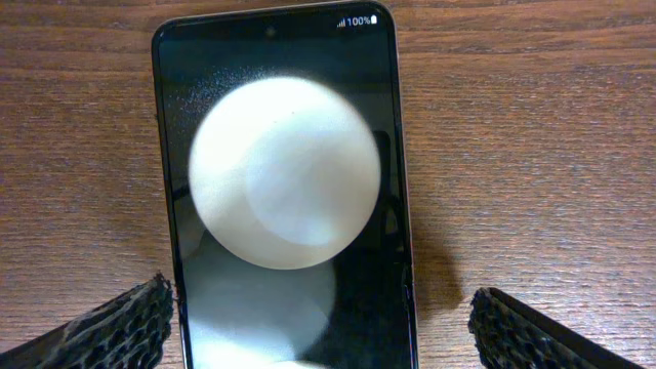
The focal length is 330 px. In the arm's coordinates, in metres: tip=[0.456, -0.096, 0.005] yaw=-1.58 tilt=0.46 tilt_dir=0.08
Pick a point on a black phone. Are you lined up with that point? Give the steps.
Black phone: at (359, 292)
Spot straight below the gripper: (326, 292)
Error right in the picture ~ 0.011 m
Error up in the picture ~ 0.000 m
Picture right, in the arm's axes = (cos(yaw), sin(yaw)) = (cos(-1.58), sin(-1.58)) = (-0.009, -1.000)
Picture up, in the arm's axes = (-sin(yaw), cos(yaw)) = (1.000, -0.009)
Move = error right * picture right + error up * picture up = 0.011 * (-0.009, -1.000) + 0.000 * (1.000, -0.009) = (0.000, -0.011) m
Target = tip + move = (0.456, -0.096) + (0.000, -0.011) = (0.456, -0.107) m
Distance to move = sqrt(0.000**2 + (-0.011)**2) = 0.011 m
Lined up (within 0.02 m)? 0.011 < 0.02, so yes
